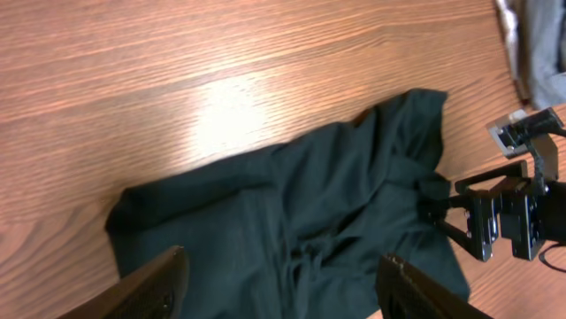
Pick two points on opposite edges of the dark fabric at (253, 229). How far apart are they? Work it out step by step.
Actual size ≈ 38.8 cm
Endpoints: (116, 256), (448, 192)
Size in the image = √((448 − 116)² + (256 − 192)²) = 338 px
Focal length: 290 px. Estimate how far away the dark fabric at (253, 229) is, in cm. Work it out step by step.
Depth = focal length × actual size / size in the image = 290 × 38.8 / 338 = 33.3 cm
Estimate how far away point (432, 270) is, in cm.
36.2
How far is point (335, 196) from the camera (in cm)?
34.0
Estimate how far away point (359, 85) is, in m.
0.36
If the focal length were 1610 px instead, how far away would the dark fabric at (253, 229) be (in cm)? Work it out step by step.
Depth = focal length × actual size / size in the image = 1610 × 38.8 / 338 = 184.8 cm
